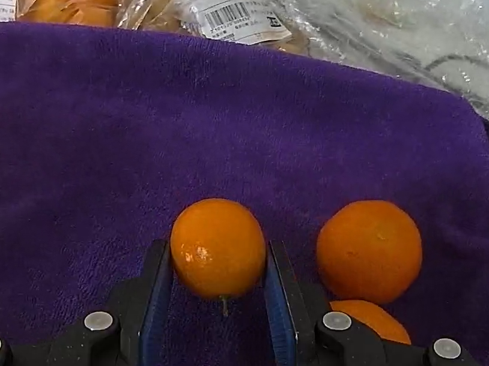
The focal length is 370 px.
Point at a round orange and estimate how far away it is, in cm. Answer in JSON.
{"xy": [218, 250], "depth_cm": 10.4}
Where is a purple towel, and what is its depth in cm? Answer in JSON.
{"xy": [151, 121], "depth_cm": 18.1}
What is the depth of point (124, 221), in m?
0.147
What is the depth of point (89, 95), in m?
0.188
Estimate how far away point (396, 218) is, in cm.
11.8
